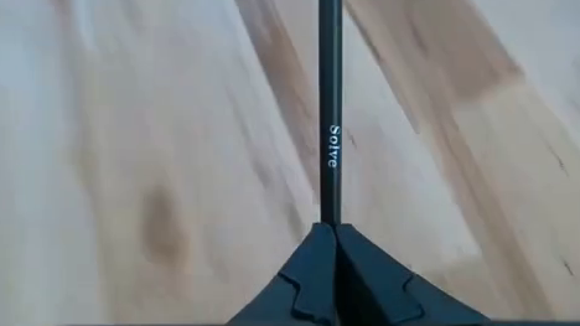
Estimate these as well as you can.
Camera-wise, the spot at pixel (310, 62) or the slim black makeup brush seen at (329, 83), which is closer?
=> The slim black makeup brush seen at (329, 83)
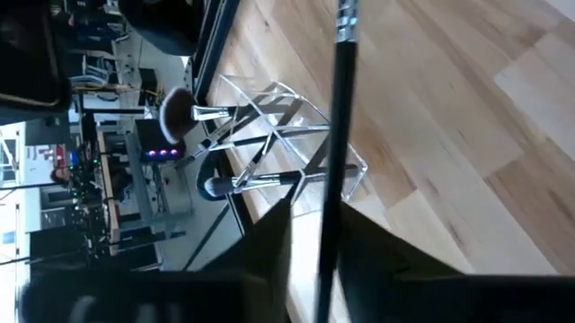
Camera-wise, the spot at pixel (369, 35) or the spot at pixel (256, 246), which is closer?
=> The spot at pixel (256, 246)
